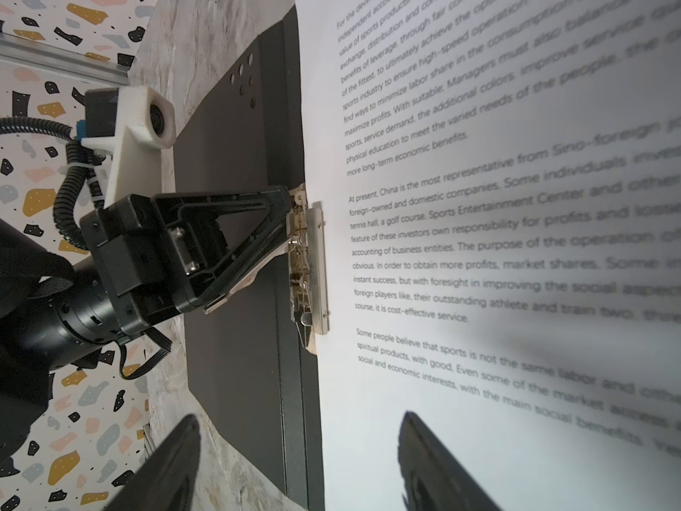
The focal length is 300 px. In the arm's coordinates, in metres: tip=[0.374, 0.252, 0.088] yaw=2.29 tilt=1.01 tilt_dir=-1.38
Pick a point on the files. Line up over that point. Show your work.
Files: pixel (527, 270)
Going straight down, the gripper lands at: (414, 376)
Offset right in the image ≈ 0.040 m
Offset up in the image ≈ 0.046 m
Image right, in the arm's axes = (cos(yaw), sin(yaw)) = (cos(2.29), sin(2.29)) = (-0.659, 0.752)
Image up, in the arm's axes = (-sin(yaw), cos(yaw)) = (-0.752, -0.659)
Move = offset right * image right + offset up * image up = 0.040 * (-0.659, 0.752) + 0.046 * (-0.752, -0.659) = (-0.061, 0.000) m
Target = tip + move = (0.374, 0.252) + (-0.061, 0.000) = (0.313, 0.252) m
Length of the move = sqrt((-0.061)^2 + 0.000^2) = 0.061 m
Already lined up (within 0.02 m)? 0.061 >= 0.02, so no
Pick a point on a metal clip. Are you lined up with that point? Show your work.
Metal clip: pixel (313, 264)
Going straight down, the gripper lands at: (414, 376)
Offset right in the image ≈ -0.065 m
Offset up in the image ≈ 0.044 m
Image right, in the arm's axes = (cos(yaw), sin(yaw)) = (cos(2.29), sin(2.29)) = (-0.659, 0.752)
Image up, in the arm's axes = (-sin(yaw), cos(yaw)) = (-0.752, -0.659)
Move = offset right * image right + offset up * image up = -0.065 * (-0.659, 0.752) + 0.044 * (-0.752, -0.659) = (0.010, -0.078) m
Target = tip + move = (0.374, 0.252) + (0.010, -0.078) = (0.384, 0.174) m
Length of the move = sqrt(0.010^2 + (-0.078)^2) = 0.079 m
Lined up (within 0.02 m)? 0.079 >= 0.02, so no
